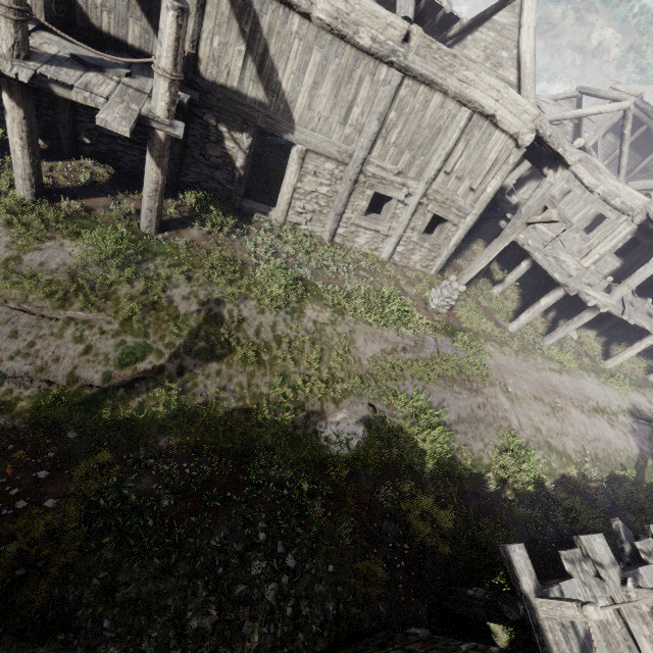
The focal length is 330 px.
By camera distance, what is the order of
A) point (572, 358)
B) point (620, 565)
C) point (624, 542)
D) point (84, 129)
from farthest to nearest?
point (572, 358) → point (84, 129) → point (624, 542) → point (620, 565)

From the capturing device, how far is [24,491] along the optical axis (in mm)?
4434

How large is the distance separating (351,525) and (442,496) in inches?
102

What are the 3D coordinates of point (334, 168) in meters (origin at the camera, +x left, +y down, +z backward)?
(-0.23, -4.72, -9.78)

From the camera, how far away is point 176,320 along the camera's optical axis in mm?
6801

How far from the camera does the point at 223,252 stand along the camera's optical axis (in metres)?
8.70

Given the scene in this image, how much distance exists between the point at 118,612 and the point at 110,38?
1051cm

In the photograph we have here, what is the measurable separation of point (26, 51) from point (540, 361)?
16758 mm

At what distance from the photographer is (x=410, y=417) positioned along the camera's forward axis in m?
8.04

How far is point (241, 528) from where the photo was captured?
17.3 ft

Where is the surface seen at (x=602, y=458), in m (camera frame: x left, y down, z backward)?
(-9.29, 4.45, -10.98)

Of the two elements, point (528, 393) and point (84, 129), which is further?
point (528, 393)

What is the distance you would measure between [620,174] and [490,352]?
19.9 m

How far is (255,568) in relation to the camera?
498 centimetres

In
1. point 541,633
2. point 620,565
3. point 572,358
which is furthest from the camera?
point 572,358

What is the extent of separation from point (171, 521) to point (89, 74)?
810 cm

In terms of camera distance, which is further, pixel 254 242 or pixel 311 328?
pixel 254 242

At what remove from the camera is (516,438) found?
9156 mm

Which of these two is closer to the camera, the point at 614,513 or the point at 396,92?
the point at 396,92

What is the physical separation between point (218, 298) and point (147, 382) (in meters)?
2.55

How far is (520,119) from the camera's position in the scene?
31.3 feet

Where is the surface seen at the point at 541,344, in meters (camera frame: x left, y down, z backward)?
(-9.43, 0.78, -14.34)

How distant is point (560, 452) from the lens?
10102 millimetres
